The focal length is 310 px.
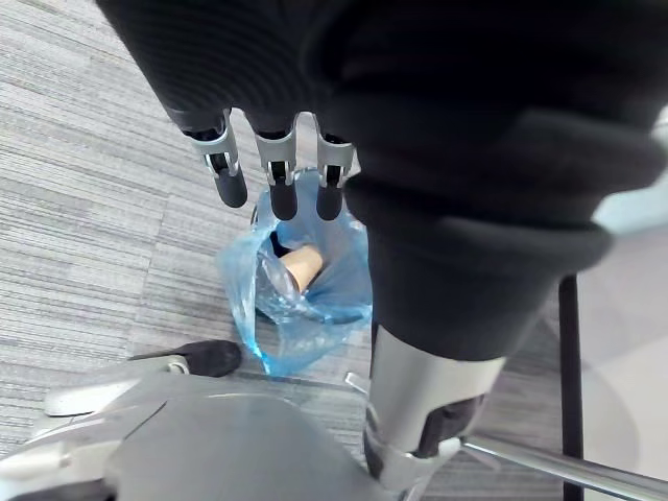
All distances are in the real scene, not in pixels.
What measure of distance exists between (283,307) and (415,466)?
28.8 centimetres

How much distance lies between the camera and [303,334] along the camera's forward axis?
1.291 feet

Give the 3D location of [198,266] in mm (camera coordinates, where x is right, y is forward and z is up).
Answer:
(-265, 582, -13)

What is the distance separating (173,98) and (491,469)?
942mm

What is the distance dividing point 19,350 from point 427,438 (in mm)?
621

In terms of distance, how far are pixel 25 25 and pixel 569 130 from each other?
86.5 centimetres

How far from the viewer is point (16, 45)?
527mm

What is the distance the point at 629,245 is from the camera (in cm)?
86.1

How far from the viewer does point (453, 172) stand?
0.05 m

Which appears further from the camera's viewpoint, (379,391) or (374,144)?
(379,391)

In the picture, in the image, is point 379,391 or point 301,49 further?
point 379,391

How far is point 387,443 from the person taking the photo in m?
0.11

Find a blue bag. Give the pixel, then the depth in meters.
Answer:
[319, 312], 0.408 meters

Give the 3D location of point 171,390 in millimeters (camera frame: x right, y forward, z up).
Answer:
(-122, 226, -94)

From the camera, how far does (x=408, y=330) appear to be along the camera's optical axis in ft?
0.25

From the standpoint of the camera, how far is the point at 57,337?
480 millimetres

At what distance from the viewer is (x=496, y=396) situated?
79.6 cm
